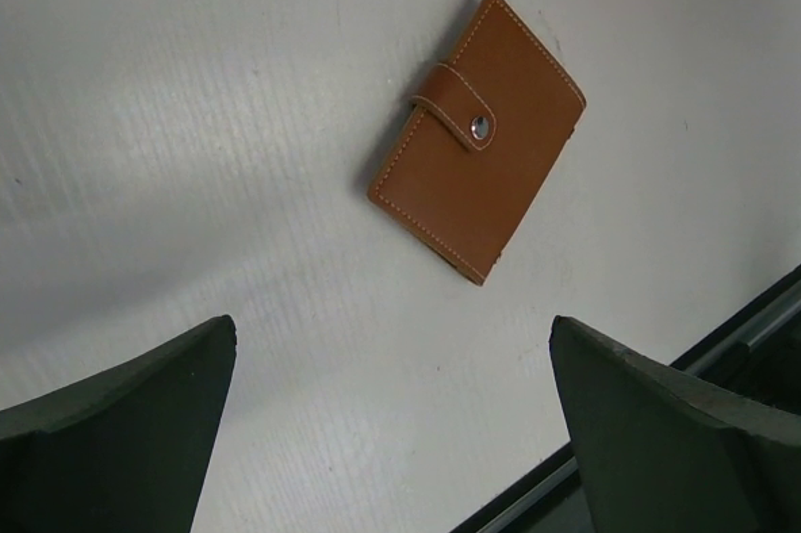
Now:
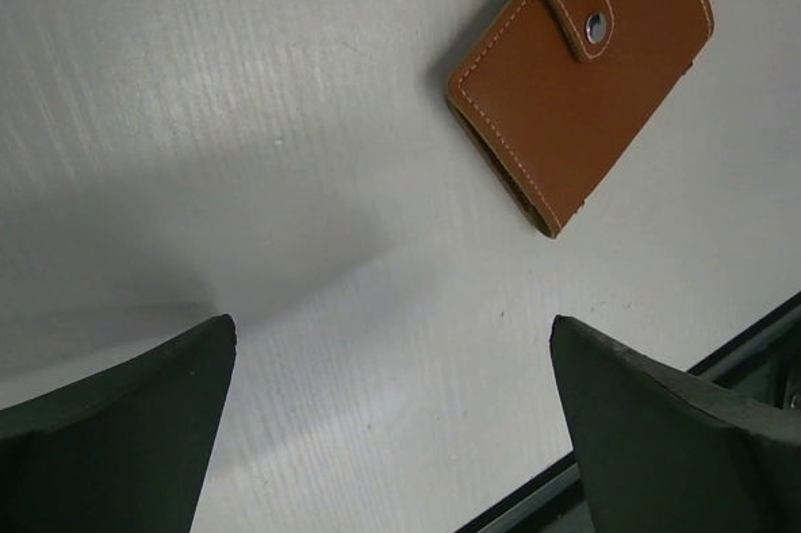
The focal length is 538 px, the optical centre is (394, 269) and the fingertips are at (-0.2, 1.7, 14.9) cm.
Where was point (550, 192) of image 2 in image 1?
[467, 254]
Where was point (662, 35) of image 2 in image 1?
[539, 121]
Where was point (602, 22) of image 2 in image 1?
[485, 122]
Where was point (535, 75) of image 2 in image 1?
[436, 171]
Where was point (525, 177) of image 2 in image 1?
[443, 247]
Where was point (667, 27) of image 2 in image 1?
[543, 115]
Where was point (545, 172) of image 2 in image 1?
[460, 239]
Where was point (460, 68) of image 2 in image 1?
[376, 178]
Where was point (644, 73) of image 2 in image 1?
[529, 152]
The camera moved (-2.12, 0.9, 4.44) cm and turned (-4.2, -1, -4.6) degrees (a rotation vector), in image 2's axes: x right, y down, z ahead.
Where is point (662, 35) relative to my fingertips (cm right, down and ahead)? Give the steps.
Match in image 1: (539, 121)
Lens distortion: small
Corrected for the turn = (539, 121) rotated by (4.2, 1, 4.6) degrees = (566, 90)
Shift in x = 566 - 662 = -96 px
Pixels from centre = 566 - 394 = 172 px
Depth = (focal length * move right - pixels from centre * move ahead) / shift = (538 * (-2.12) - 172 * 4.44) / (-96) = (-1140.56 - 763.68) / (-96) = -1904.24 / (-96) = 19.8 cm
Right of the camera: about 10.0 cm
Down from the camera: about -8.8 cm
Offset = (right, down, depth) - fingertips = (10.0, -8.8, 19.8) - (-0.2, 1.7, 14.9) = (10.2, -10.5, 4.9) cm
If I closed now, would that point be between the fingertips? no
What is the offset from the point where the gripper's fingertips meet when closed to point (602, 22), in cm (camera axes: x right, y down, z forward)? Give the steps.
Match in image 1: (485, 122)
Lens distortion: small
Corrected for the turn = (485, 122) rotated by (4.2, 1, 4.6) degrees = (510, 87)
Shift in x = 510 - 602 = -92 px
Pixels from centre = 510 - 394 = 116 px
Depth = (focal length * move right - pixels from centre * move ahead) / shift = (538 * (-2.12) - 116 * 4.44) / (-92) = (-1140.56 - 515.04) / (-92) = -1655.6 / (-92) = 18.0 cm
Right of the camera: about 7.1 cm
Down from the camera: about -8.4 cm
Offset = (right, down, depth) - fingertips = (7.1, -8.4, 18.0) - (-0.2, 1.7, 14.9) = (7.3, -10.1, 3.1) cm
If I closed now, would that point be between the fingertips? no
